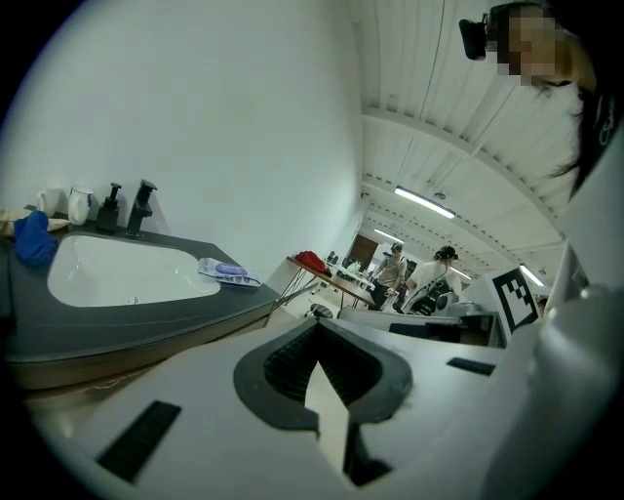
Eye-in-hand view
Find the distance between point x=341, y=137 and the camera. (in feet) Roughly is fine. approximately 5 feet
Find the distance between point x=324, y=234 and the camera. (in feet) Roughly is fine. approximately 8 feet
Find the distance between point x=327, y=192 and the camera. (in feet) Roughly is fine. approximately 6 feet
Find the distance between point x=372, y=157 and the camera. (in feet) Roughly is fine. approximately 8 feet
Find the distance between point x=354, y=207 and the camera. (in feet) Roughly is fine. approximately 12 feet
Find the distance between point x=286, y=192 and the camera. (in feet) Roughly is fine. approximately 3 feet
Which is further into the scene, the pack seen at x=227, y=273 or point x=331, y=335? the pack seen at x=227, y=273
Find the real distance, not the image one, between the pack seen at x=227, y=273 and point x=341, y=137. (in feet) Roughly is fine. approximately 6 feet
